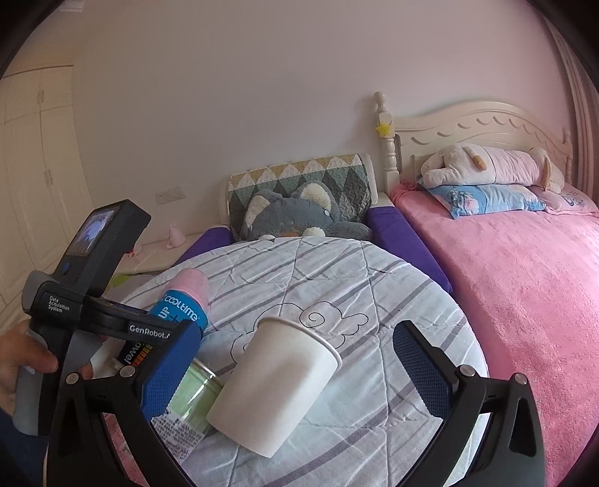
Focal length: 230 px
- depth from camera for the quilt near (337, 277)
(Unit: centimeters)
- The quilt near (337, 277) sits about 31 centimeters away.
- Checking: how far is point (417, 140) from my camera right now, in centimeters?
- I'd estimate 94 centimeters.
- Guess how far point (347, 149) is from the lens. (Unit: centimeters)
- That's 107 centimeters.
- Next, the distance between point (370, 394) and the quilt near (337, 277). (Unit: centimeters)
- They're about 17 centimeters apart.
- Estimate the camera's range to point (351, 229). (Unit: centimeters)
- It's 82 centimeters away.
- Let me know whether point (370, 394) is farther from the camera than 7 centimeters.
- yes
